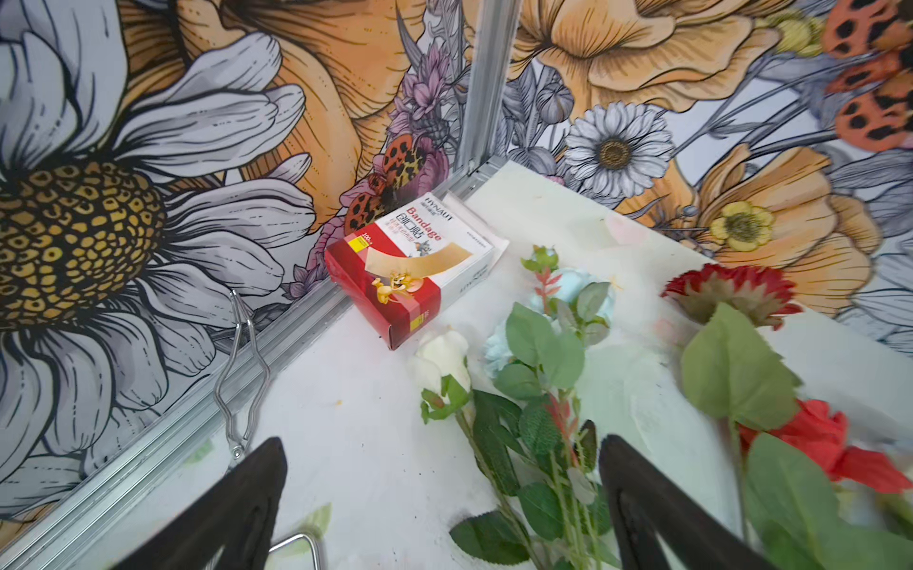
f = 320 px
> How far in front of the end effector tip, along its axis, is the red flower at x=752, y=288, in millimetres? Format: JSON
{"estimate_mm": 190}
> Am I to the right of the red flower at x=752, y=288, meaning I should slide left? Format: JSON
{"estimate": false}
